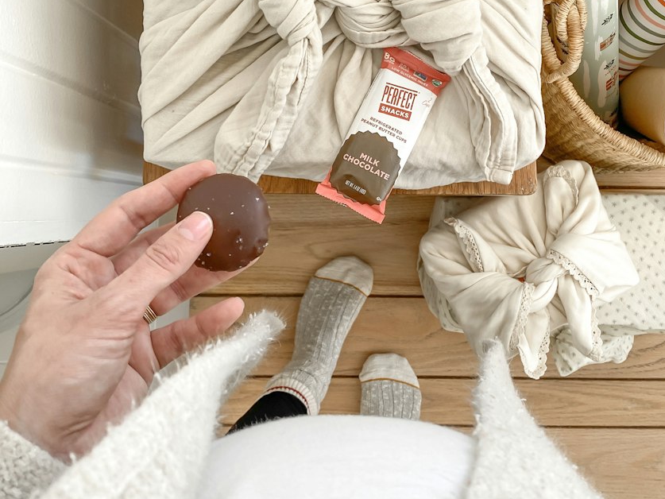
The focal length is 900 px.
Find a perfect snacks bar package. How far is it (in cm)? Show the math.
Pixel: (383, 134)
Edge pixels: (346, 206), (419, 58)
Size in the image = √((419 - 346)² + (206 - 58)²) = 165 px
Actual size ≈ 12.6 cm
Distance = focal length × actual size / size in the image = 900 × 12.6 / 165 = 68.7 cm
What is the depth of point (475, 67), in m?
0.668
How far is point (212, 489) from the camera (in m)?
0.448
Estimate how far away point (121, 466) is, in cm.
40.6
